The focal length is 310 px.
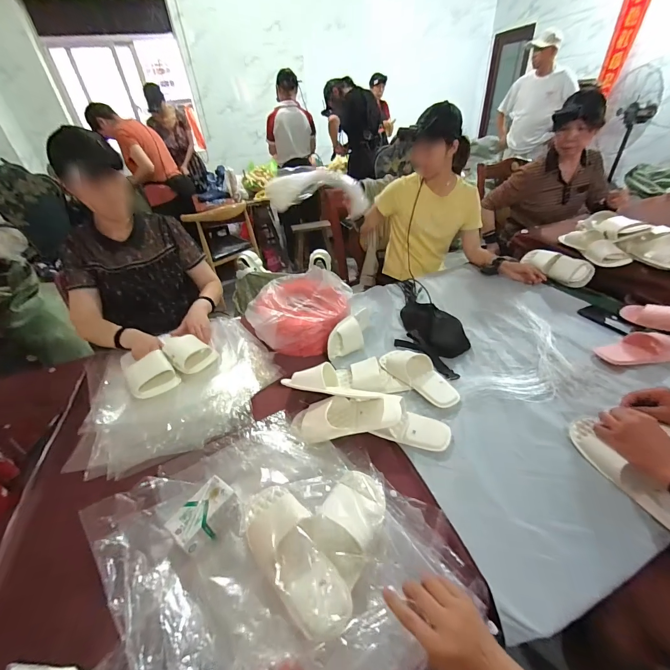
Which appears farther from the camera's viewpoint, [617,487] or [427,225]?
[427,225]

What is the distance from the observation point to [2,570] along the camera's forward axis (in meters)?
0.504

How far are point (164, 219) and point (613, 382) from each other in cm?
136.9

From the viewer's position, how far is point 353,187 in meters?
1.079

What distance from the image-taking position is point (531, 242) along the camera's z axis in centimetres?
120.4

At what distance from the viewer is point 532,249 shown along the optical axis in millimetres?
1196

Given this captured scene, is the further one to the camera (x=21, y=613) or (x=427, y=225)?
(x=427, y=225)

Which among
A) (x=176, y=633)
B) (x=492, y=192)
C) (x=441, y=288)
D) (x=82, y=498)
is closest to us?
(x=176, y=633)

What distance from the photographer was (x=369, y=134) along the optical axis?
85.16 inches

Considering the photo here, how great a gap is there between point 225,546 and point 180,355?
523 mm

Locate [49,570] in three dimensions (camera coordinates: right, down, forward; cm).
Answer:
(-51.1, 42.1, 55.4)

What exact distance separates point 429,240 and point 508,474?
951mm

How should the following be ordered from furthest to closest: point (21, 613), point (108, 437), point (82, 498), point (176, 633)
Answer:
point (108, 437) > point (82, 498) > point (21, 613) > point (176, 633)

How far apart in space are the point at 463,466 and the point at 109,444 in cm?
74.8

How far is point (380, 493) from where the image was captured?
554mm

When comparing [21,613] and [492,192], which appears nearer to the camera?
[21,613]

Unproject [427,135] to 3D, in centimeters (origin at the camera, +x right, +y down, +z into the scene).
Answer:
(30.6, -66.1, 102.8)

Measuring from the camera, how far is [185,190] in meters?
2.104

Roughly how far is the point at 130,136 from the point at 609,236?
89.17 inches

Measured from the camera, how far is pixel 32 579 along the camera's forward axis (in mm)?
527

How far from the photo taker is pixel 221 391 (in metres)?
0.777

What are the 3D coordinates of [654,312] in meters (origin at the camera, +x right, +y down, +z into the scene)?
(0.852, -0.059, 0.825)

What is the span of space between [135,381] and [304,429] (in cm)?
49.1
